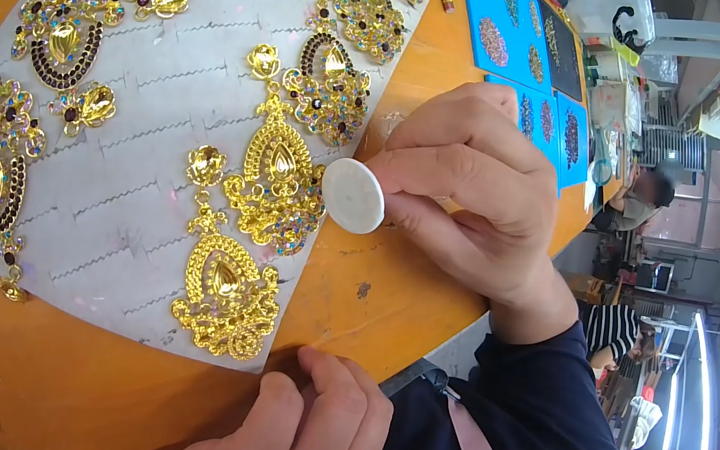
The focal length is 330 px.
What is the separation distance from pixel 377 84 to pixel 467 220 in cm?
8.2

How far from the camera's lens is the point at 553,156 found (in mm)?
355

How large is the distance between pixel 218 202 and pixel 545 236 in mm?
133

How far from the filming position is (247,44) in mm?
110

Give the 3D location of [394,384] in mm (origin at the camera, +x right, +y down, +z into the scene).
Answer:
(25, 119, 220)

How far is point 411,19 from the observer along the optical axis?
16.4 centimetres

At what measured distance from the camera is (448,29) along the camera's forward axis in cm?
20.5

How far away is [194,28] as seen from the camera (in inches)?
3.71

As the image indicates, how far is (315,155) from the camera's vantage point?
140 millimetres

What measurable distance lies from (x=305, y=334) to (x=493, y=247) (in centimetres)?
10.2

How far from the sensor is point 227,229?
0.386ft

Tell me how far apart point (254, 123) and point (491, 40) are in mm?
229

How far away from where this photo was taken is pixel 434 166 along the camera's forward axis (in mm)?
110

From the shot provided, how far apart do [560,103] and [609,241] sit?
24.017 feet

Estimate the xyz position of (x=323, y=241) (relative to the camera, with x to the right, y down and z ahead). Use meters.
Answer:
(-0.018, 0.008, 0.160)

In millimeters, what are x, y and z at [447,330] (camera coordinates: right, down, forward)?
(70, 87, 248)

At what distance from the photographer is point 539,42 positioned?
0.315 meters

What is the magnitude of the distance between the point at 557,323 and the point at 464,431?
0.138 meters
